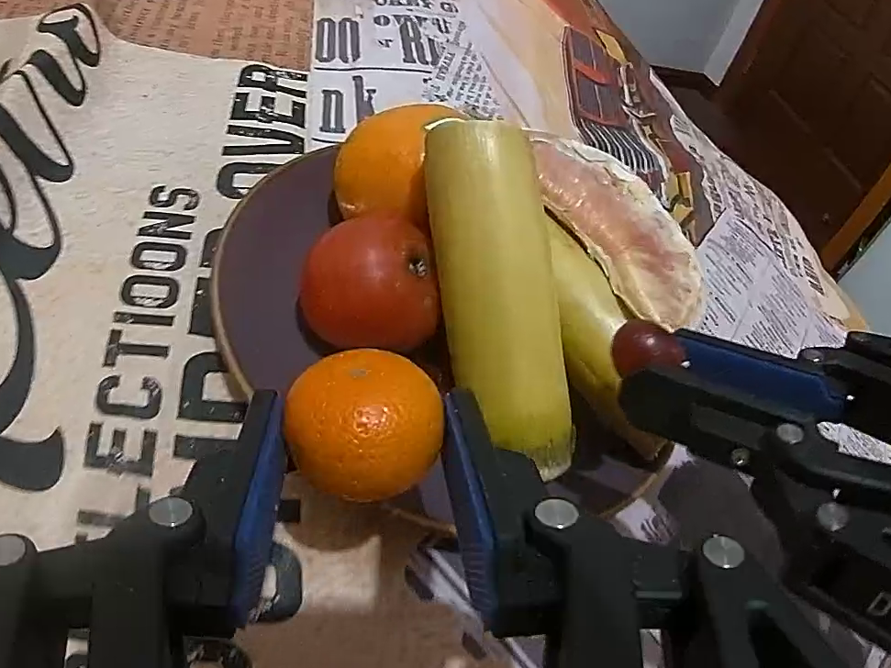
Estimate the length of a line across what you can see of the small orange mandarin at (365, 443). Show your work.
Actual span ≈ 3.2 cm
Edges: (358, 350), (371, 503)
Span in pixels = √((371 − 358)² + (503 − 350)²) = 154 px
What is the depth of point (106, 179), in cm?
23.9
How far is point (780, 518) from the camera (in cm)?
7.9
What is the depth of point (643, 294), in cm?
17.3
